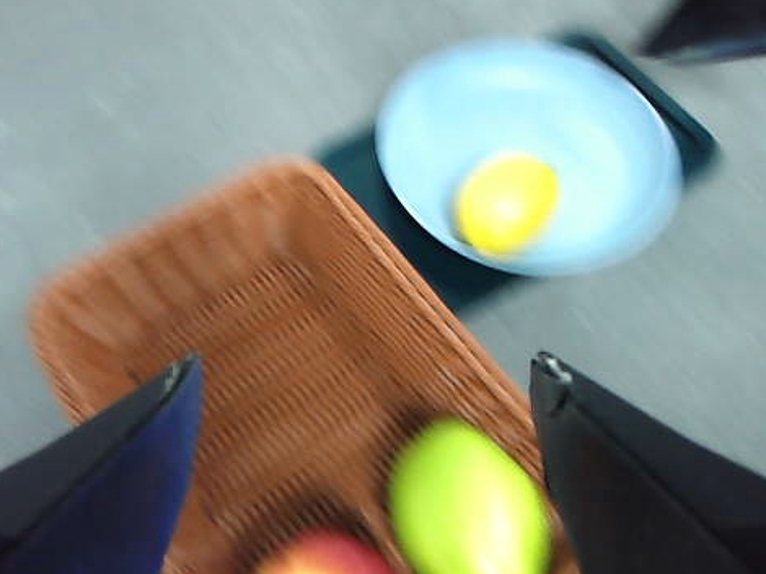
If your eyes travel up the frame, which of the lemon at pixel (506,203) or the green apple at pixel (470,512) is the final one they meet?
the lemon
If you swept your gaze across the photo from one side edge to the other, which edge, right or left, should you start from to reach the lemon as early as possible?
right
